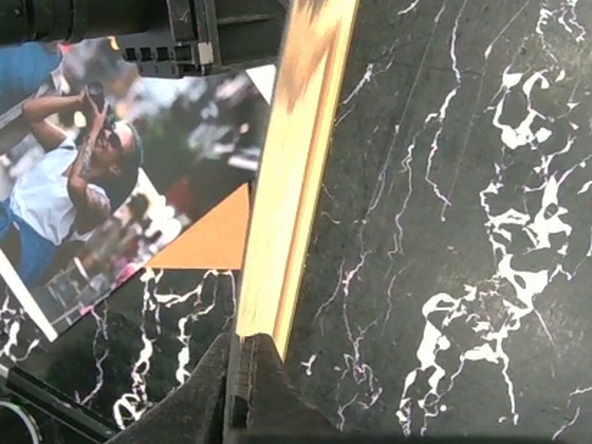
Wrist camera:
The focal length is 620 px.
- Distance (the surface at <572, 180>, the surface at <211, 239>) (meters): 0.226
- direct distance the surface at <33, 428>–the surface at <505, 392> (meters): 0.388
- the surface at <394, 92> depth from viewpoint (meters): 0.369
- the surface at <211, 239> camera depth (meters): 0.427
